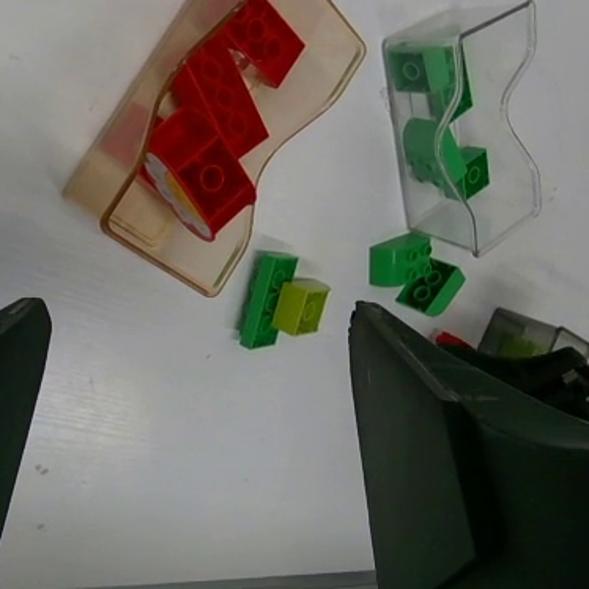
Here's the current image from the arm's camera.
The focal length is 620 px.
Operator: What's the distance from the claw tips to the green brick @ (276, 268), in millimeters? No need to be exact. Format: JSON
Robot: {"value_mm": 262}
